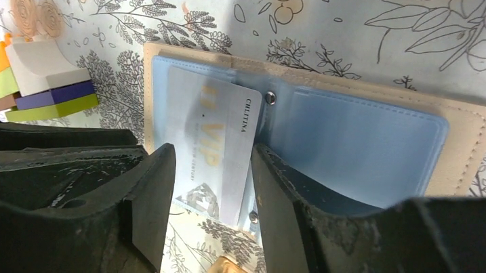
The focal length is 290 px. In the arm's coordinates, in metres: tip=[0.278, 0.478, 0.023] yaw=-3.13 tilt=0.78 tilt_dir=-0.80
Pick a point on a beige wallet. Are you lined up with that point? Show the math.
Beige wallet: at (472, 118)
Going straight down, the gripper lands at: (222, 144)
Error right in the picture ≈ 0.097 m
Error up in the picture ≈ 0.031 m
Picture right, in the arm's axes = (cos(yaw), sin(yaw)) = (cos(-3.13), sin(-3.13)) = (-1.000, -0.012)
Picture up, in the arm's axes = (-sin(yaw), cos(yaw)) = (0.012, -1.000)
Move = error right * picture right + error up * picture up = 0.097 * (-1.000, -0.012) + 0.031 * (0.012, -1.000) = (-0.097, -0.032) m
Goal = tip + move = (0.278, 0.478) + (-0.097, -0.032) = (0.181, 0.446) m
Distance to move = sqrt((-0.097)^2 + (-0.032)^2) = 0.102 m
Lined up (within 0.02 m)? 0.102 >= 0.02, so no
